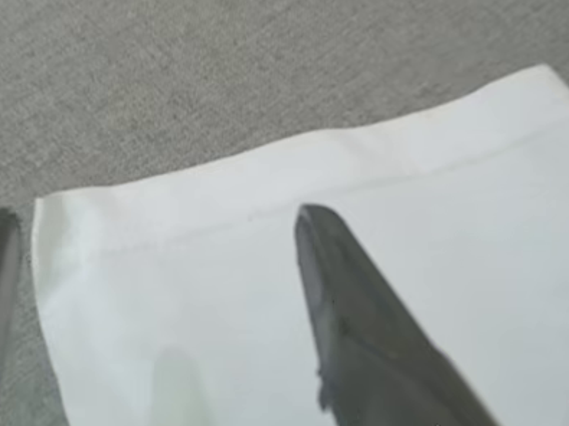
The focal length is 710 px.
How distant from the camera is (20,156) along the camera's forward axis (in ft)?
0.557

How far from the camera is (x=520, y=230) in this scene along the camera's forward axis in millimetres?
178

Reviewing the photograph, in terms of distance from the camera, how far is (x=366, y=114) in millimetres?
190

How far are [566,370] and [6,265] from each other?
0.127 meters

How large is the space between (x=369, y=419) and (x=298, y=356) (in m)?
0.075

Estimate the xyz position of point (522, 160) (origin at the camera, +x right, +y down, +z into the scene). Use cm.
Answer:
(5.8, -1.4, 18.8)

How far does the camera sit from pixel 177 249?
16.4cm

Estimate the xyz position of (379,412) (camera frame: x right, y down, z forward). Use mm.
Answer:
(10, 22, 82)

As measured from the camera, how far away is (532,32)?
0.210m

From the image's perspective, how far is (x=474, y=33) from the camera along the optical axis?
207 millimetres

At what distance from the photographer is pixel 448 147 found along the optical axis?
0.608 ft

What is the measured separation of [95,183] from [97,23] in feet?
0.174

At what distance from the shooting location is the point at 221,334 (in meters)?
0.158

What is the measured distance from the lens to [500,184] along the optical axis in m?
0.183

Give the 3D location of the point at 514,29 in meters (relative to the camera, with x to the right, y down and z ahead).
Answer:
(0.064, -0.052, 0.209)

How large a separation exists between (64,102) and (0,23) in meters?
0.036
